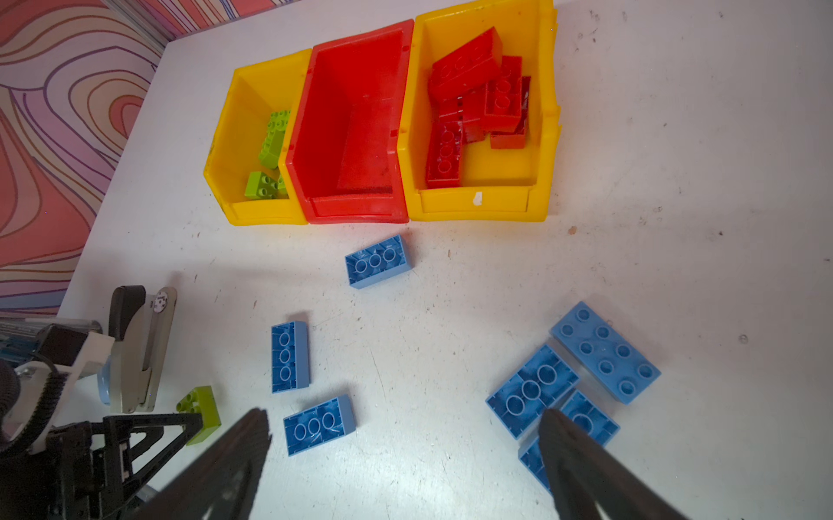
Q: What's the camera's distance to the grey stapler at x=144, y=351? Give it in cm.
A: 38.0
Q: How far left or right should I steer the arm to line up with the grey stapler at x=144, y=351? Give it in cm.
A: left 32.9
